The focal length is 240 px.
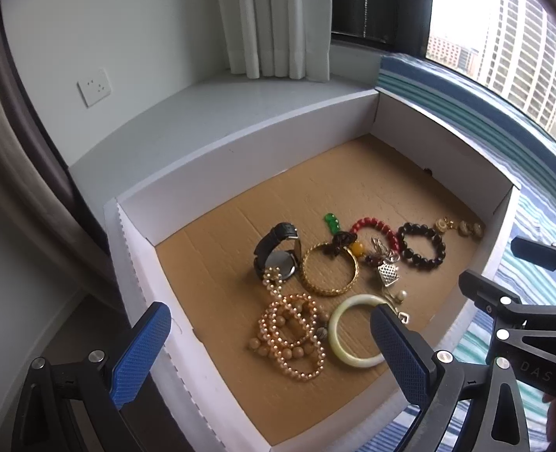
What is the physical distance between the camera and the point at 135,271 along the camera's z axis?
6.41 inches

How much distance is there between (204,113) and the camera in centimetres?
53.2

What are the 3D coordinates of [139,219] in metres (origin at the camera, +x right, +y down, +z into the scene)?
(-0.163, -0.009, 0.251)

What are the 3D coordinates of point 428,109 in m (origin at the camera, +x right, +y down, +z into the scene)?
(0.427, -0.333, 0.527)

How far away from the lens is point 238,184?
32.7 centimetres

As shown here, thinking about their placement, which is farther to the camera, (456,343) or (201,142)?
(201,142)

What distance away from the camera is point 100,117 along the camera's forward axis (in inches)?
19.32

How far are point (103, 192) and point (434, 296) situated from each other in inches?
22.65

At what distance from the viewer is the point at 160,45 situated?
0.507 meters

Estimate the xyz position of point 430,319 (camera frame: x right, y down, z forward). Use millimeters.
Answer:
(177, 105, 221)

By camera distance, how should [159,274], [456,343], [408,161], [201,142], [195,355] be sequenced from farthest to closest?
1. [201,142]
2. [408,161]
3. [159,274]
4. [195,355]
5. [456,343]

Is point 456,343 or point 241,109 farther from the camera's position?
point 241,109

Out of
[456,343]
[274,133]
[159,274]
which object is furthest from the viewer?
[274,133]

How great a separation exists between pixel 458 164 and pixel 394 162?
0.119 meters

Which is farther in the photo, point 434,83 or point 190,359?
point 434,83

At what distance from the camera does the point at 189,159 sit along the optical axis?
253mm

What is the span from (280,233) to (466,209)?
13.17 inches

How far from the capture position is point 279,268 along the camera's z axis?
256 millimetres

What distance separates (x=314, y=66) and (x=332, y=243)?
59.4cm

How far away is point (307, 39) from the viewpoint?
0.537 m

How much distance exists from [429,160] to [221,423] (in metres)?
0.455

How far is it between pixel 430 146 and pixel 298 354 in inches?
14.87

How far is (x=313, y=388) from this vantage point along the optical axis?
19.1 centimetres
